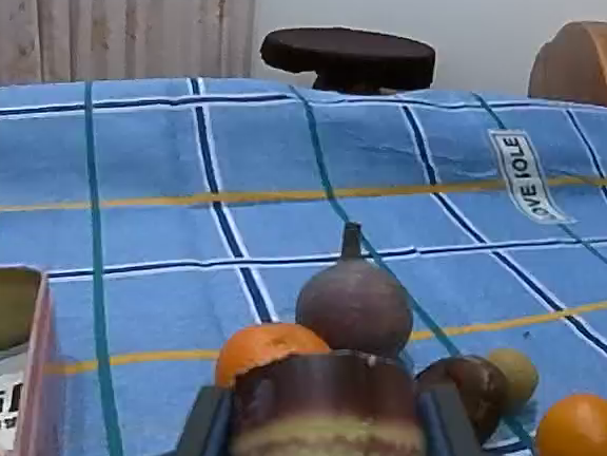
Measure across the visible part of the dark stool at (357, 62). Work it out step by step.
Physical size ≈ 58.8 cm
Edge pixels: (261, 50), (434, 72)
Apparent size = √((434 - 261)² + (72 - 50)²) = 174 px
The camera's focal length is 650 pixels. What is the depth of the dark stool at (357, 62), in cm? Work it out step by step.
Distance = focal length × physical size / apparent size = 650 × 58.8 / 174 = 219.7 cm
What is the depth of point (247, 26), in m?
2.451
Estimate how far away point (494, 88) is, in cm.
252.9
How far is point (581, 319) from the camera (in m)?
0.324
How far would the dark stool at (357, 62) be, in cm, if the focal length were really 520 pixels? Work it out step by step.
Distance = focal length × physical size / apparent size = 520 × 58.8 / 174 = 175.7 cm
